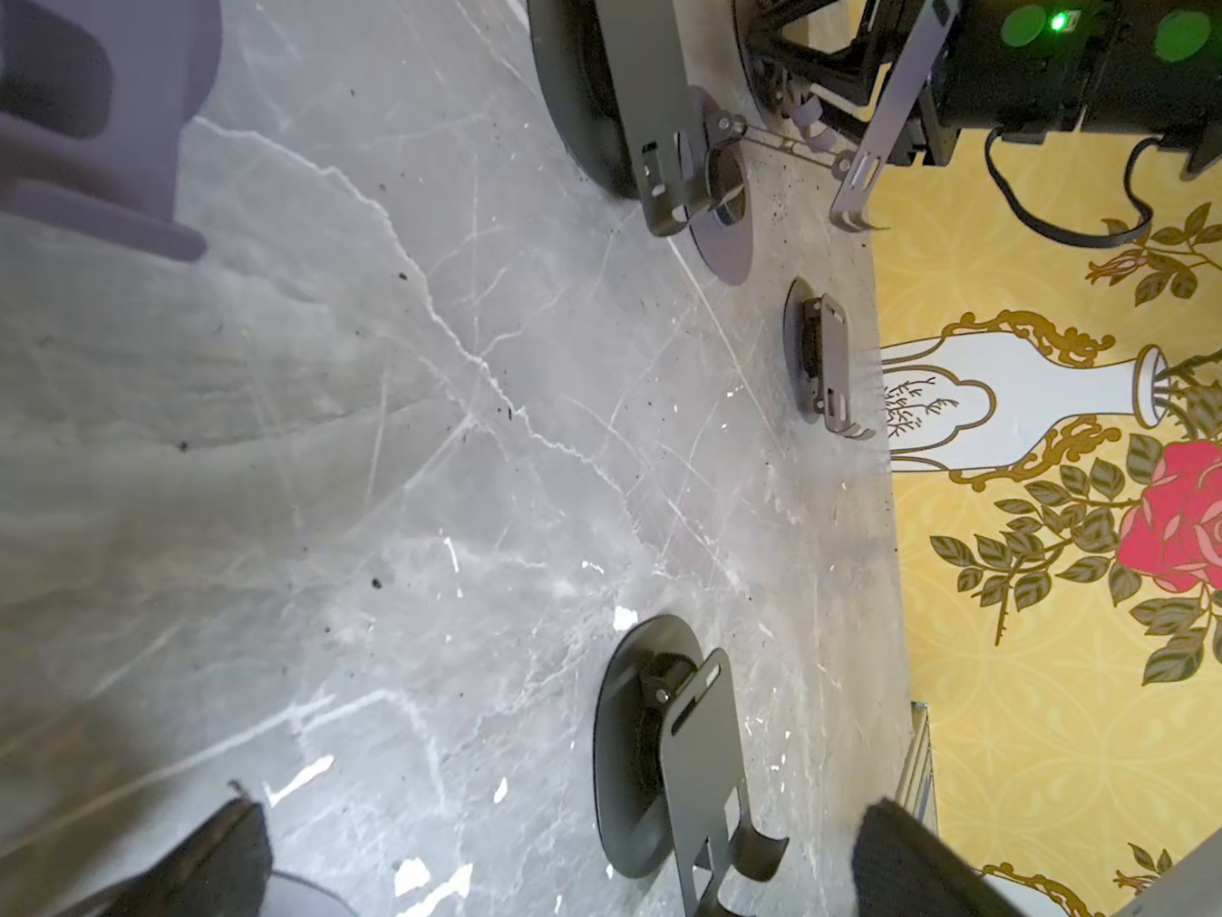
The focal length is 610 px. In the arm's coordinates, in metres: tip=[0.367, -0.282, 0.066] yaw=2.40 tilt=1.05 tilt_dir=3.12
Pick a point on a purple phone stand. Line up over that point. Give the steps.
Purple phone stand: pixel (36, 73)
Where the gripper would land: (350, 772)
Gap right in the image: about -0.064 m
Gap up in the image: about 0.099 m
Image right, in the arm's axes = (cos(yaw), sin(yaw)) = (cos(2.40), sin(2.40)) = (-0.737, 0.675)
Image up, in the arm's axes = (-sin(yaw), cos(yaw)) = (-0.675, -0.737)
Move = gap right * image right + gap up * image up = -0.064 * (-0.737, 0.675) + 0.099 * (-0.675, -0.737) = (-0.020, -0.116) m
Target = tip + move = (0.367, -0.282) + (-0.020, -0.116) = (0.347, -0.398) m
Length of the move = sqrt((-0.020)^2 + (-0.116)^2) = 0.118 m
Lined up already (within 0.02 m)? 0.118 >= 0.02, so no
